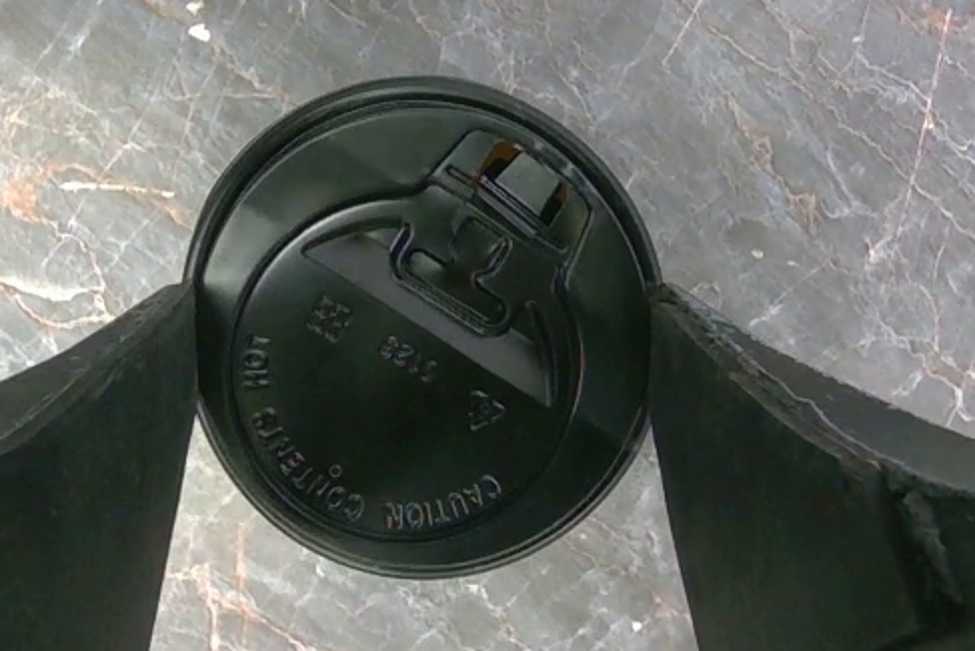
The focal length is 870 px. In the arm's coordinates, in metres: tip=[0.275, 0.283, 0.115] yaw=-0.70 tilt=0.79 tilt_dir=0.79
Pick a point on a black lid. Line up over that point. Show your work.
Black lid: pixel (425, 267)
Going straight down, the gripper lands at: (421, 302)
Gap right in the image ≈ 0.001 m
Gap up in the image ≈ 0.007 m
Image right, in the arm's axes = (cos(yaw), sin(yaw)) = (cos(-0.70), sin(-0.70)) = (0.765, -0.644)
Image up, in the arm's axes = (-sin(yaw), cos(yaw)) = (0.644, 0.765)
Move = gap right × image right + gap up × image up = 0.001 × (0.765, -0.644) + 0.007 × (0.644, 0.765) = (0.005, 0.005) m
Target = tip + move = (0.275, 0.283) + (0.005, 0.005) = (0.280, 0.288) m
Distance to move = √(0.005² + 0.005²) = 0.007 m
Lined up before moving (within 0.02 m)? 0.007 < 0.02, so yes
